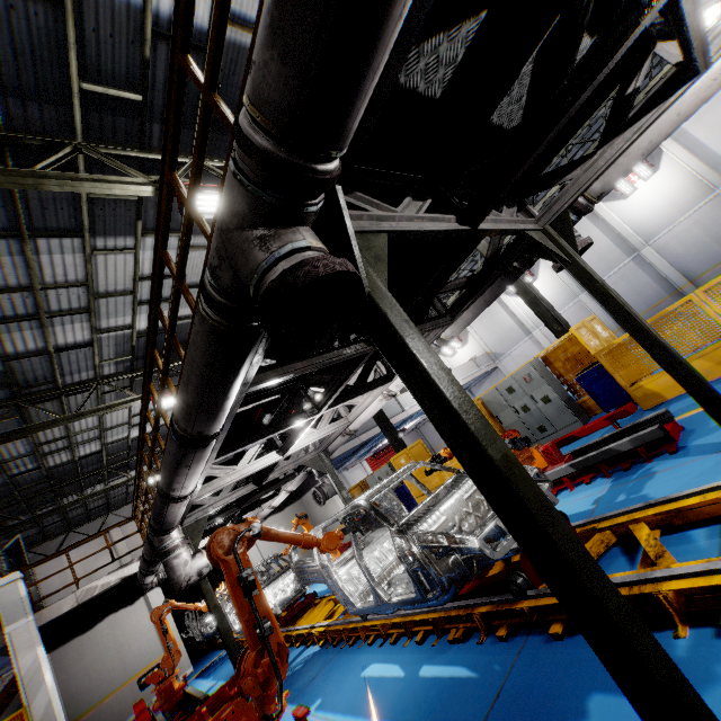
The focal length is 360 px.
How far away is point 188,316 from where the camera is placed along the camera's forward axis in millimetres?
11320

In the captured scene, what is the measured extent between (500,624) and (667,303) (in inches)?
963

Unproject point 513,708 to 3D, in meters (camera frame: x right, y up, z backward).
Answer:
(1.17, -2.65, -2.75)

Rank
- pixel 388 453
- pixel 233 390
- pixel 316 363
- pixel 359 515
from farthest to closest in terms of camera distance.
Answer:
1. pixel 388 453
2. pixel 359 515
3. pixel 316 363
4. pixel 233 390

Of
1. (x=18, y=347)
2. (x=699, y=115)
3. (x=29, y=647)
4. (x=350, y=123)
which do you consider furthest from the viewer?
(x=699, y=115)

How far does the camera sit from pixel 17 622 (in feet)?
32.1

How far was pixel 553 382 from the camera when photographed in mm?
10297

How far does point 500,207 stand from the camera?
4703 millimetres

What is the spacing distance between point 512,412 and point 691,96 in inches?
337

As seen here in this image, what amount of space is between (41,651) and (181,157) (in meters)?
13.2

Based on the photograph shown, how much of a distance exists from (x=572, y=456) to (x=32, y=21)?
34.7 ft

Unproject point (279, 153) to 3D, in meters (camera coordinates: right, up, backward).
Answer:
(-0.35, 0.90, -1.57)

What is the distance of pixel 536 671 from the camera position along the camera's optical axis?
293cm

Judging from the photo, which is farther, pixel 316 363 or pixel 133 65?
pixel 133 65

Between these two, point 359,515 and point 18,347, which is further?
point 18,347

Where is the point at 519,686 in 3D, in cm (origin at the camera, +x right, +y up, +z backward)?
(128, -263, -290)

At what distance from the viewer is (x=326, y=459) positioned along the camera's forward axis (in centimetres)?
1036

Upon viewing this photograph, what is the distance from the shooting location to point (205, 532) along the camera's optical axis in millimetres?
11492

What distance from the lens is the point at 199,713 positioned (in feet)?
9.78

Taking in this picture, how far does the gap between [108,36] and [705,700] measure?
9.25 m

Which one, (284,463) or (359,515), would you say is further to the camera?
(284,463)

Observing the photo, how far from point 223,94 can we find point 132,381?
9554 mm

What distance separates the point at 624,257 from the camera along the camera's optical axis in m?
21.8
